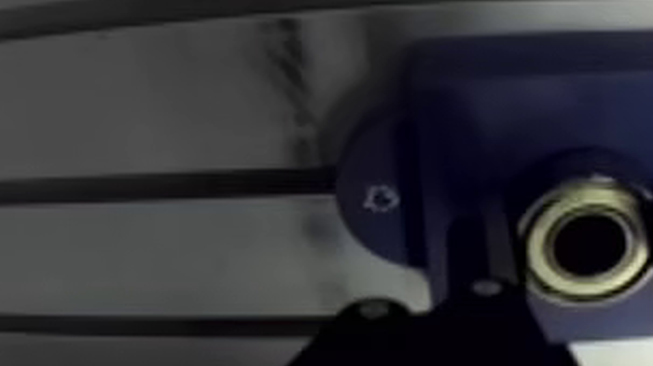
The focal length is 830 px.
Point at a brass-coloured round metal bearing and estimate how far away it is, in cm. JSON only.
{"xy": [582, 227], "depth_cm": 17.8}
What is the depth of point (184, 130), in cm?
20.3
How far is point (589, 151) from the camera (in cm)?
17.5
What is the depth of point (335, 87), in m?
0.197
